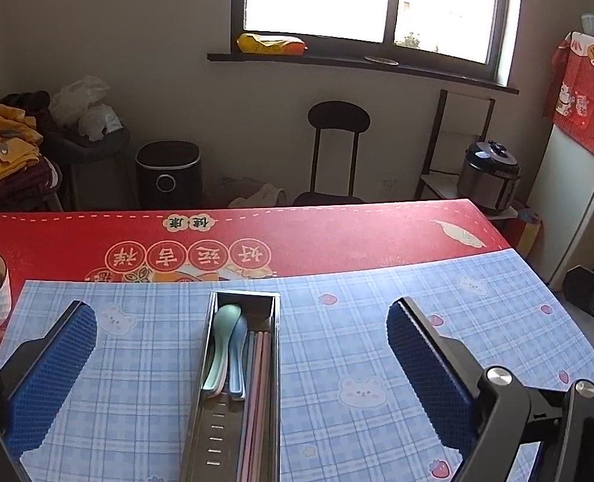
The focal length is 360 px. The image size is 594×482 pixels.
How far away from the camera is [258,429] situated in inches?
14.93

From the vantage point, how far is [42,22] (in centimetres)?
88.3

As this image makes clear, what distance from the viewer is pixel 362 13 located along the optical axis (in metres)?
1.33

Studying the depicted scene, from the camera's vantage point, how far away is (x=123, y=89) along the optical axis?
1135mm

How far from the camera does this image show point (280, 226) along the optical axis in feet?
2.33

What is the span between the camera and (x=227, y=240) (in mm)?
656

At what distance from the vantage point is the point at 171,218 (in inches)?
26.94

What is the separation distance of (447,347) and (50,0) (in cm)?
146.1

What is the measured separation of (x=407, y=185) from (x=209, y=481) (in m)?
1.64

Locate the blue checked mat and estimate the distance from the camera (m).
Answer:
[337, 442], 0.383 m

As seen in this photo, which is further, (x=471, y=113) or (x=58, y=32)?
(x=471, y=113)

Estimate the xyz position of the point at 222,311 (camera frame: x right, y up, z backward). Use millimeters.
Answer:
(-99, -97, -484)

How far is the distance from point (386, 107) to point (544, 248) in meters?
1.27

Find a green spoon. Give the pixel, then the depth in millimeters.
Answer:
(221, 344), 452 millimeters

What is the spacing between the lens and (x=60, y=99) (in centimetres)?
92.0

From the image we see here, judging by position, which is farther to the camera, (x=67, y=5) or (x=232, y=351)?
(x=67, y=5)

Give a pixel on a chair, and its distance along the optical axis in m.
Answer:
(337, 153), 1.487 m

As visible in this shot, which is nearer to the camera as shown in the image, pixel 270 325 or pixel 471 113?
pixel 270 325

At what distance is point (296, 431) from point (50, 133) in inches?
40.63

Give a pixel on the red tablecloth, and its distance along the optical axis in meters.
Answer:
(359, 231), 0.730 meters

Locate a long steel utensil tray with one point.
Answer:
[196, 442]

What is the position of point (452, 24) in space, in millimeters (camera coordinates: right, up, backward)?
(825, 1028, -1452)
